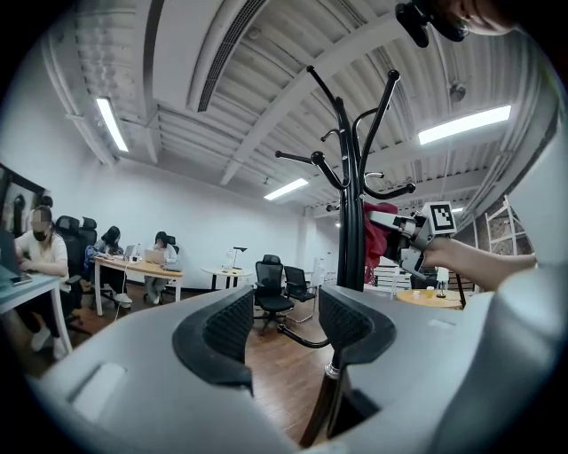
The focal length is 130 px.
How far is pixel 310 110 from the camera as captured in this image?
140.2 cm

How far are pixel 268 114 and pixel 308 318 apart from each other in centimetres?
317.0

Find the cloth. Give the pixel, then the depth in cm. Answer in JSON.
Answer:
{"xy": [378, 238], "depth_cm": 24.8}

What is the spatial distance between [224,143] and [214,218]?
1652mm

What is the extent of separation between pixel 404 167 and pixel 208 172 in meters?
4.263

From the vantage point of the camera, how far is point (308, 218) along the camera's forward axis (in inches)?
187.19

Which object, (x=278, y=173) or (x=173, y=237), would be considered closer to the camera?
(x=173, y=237)

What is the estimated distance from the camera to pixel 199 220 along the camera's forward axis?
8.715 feet

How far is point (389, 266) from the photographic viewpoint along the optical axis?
4.260 metres

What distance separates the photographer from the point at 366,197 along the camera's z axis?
11.292 ft

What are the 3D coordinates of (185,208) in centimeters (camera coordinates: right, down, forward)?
(-218.6, -31.8, 248.5)

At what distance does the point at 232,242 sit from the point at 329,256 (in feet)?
12.962

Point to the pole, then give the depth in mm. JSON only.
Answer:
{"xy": [351, 213], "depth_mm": 242}

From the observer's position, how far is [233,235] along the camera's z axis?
3.126m

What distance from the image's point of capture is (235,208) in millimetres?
3223

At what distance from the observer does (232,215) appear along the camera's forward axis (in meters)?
3.163

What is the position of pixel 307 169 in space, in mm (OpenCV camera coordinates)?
(451, -1155, 2742)

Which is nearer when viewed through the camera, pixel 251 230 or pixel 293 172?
pixel 293 172
